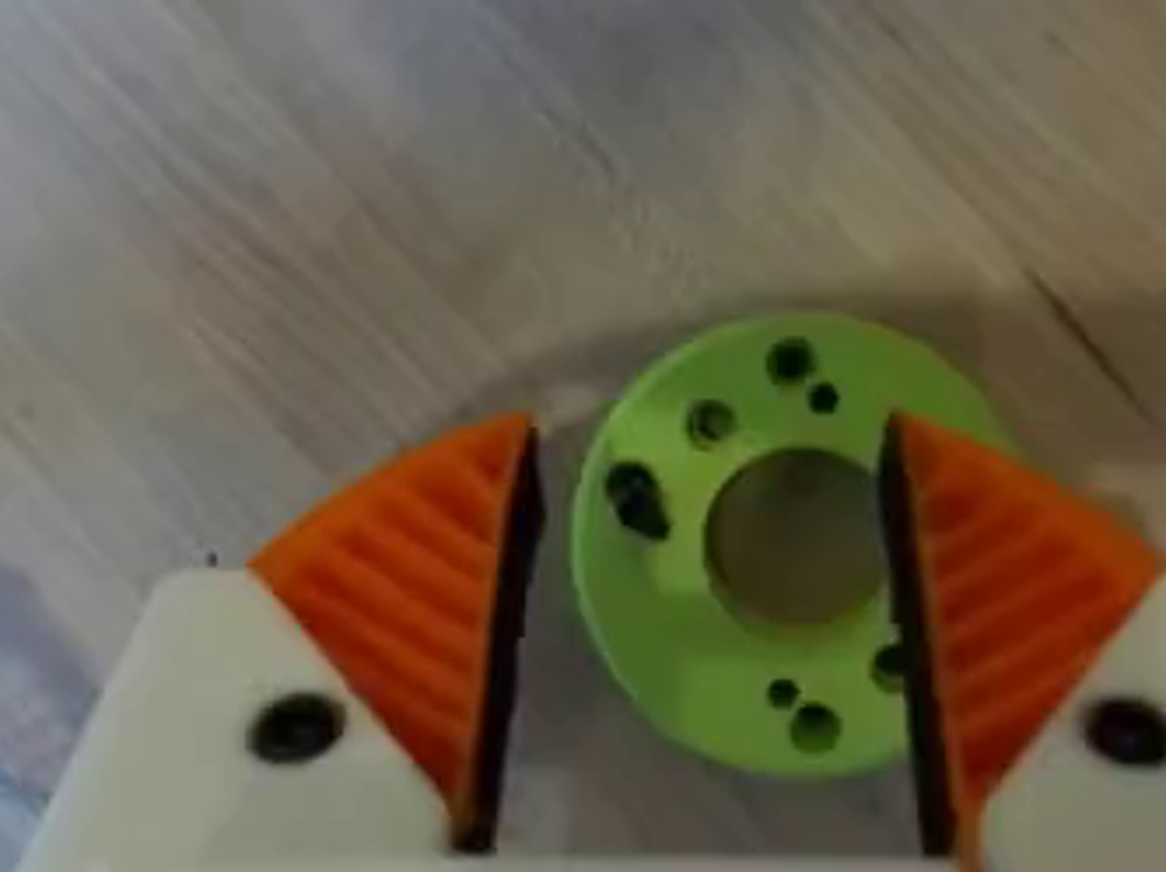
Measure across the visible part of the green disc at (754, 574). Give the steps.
Physical size ≈ 8.6 cm
Edges: (697, 751), (838, 318)
Size in the image = √((838 - 697)² + (751 - 318)²) = 455 px
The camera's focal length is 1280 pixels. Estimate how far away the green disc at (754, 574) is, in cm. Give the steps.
Depth = focal length · physical size / size in the image = 1280 · 8.6 / 455 = 24.2 cm
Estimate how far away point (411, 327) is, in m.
0.26
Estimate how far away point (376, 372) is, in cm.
26.3
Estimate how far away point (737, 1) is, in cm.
25.8
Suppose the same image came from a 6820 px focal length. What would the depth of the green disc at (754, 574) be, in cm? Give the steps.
Depth = focal length · physical size / size in the image = 6820 · 8.6 / 455 = 128.9 cm
